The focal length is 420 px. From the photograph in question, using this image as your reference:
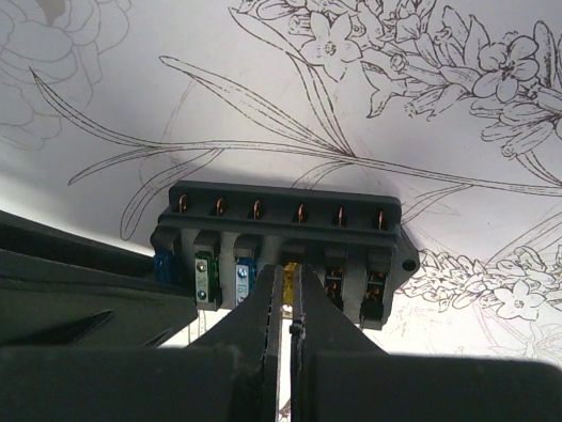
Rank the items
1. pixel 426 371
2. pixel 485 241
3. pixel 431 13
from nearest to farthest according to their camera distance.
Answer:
pixel 426 371
pixel 431 13
pixel 485 241

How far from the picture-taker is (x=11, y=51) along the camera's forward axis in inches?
6.75

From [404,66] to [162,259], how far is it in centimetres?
11.2

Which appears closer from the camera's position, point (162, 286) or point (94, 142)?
point (162, 286)

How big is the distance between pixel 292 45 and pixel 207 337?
0.367ft

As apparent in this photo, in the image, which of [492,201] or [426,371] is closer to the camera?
[426,371]

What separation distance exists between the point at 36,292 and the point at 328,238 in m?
0.09

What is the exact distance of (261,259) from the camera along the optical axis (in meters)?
0.16

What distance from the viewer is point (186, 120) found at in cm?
17.0

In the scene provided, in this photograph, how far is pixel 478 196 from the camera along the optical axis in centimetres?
16.1

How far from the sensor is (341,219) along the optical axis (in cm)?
16.1

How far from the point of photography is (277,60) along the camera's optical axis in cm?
15.6

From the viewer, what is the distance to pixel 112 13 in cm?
15.9

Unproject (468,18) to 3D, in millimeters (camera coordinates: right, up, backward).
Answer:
(63, 65, -140)

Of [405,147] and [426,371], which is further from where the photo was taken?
[405,147]

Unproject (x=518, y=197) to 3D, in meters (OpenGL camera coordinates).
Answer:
(0.092, 0.005, -0.159)

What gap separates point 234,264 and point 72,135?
9.1 centimetres

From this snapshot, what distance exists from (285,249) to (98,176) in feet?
0.31

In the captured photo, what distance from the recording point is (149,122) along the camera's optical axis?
0.17 meters

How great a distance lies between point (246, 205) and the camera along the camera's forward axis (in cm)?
16.7

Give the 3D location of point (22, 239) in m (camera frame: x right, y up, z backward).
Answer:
(-0.084, -0.009, -0.138)

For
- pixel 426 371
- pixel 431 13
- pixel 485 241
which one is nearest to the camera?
pixel 426 371
